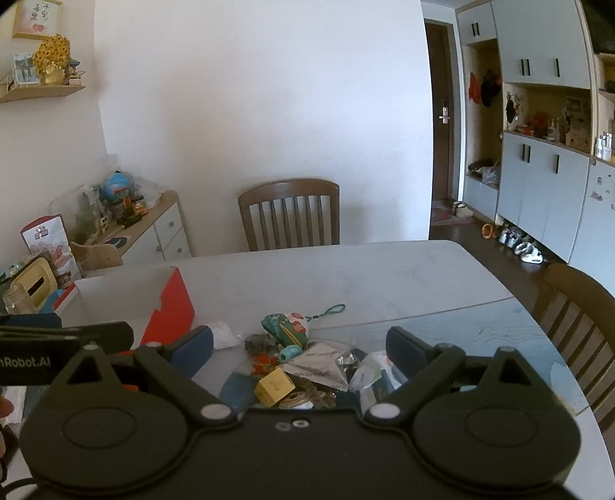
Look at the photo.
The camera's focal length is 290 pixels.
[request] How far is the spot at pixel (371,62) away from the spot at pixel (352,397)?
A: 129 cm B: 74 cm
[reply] A
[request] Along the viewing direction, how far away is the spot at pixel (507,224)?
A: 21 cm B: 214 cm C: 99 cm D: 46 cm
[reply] B
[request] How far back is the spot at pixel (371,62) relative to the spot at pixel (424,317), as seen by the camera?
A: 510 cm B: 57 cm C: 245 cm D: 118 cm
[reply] B
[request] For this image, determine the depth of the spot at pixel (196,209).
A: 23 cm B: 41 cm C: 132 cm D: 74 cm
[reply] C
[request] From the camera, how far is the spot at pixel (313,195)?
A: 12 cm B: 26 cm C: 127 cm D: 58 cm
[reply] C
